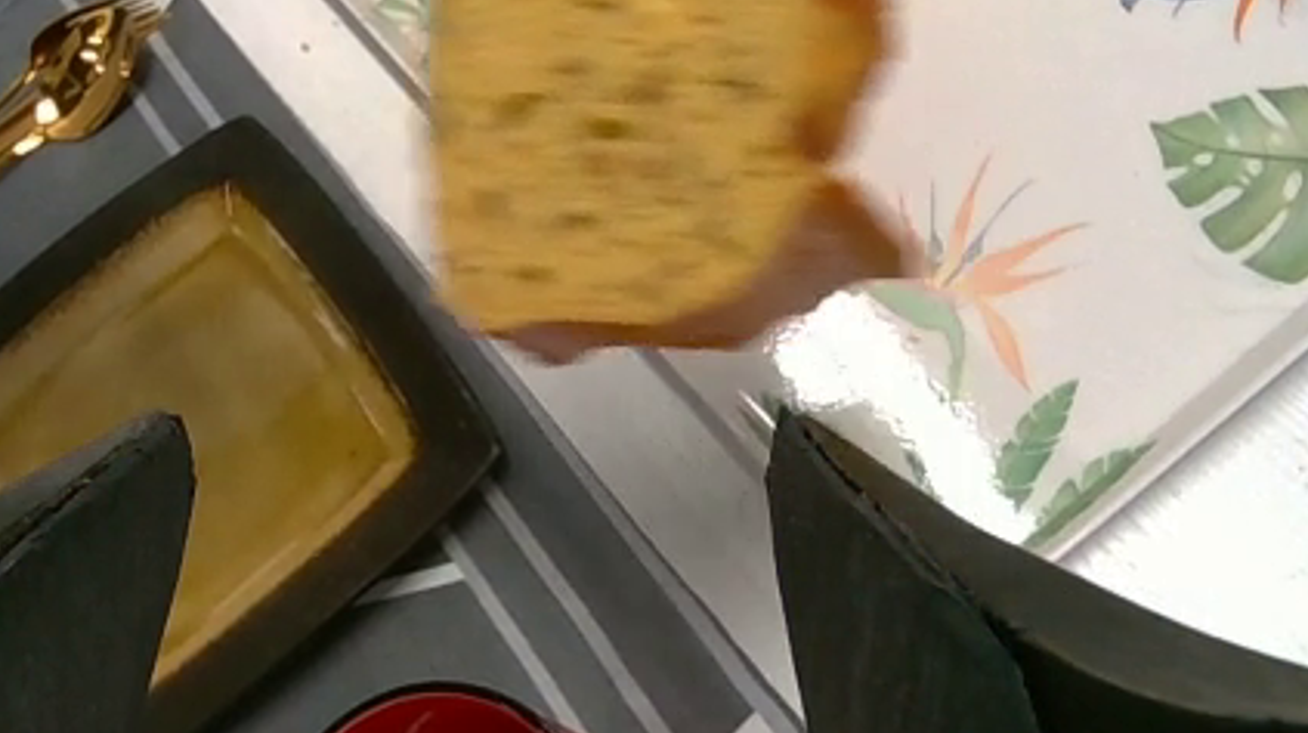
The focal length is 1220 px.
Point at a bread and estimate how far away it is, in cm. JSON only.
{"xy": [657, 4], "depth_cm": 21.8}
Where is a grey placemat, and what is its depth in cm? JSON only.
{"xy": [545, 601], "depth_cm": 37.9}
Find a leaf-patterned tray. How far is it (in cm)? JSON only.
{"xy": [1204, 81], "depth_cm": 38.4}
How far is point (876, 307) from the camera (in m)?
0.39
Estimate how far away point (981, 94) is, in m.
0.41
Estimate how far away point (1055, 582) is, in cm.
9.4
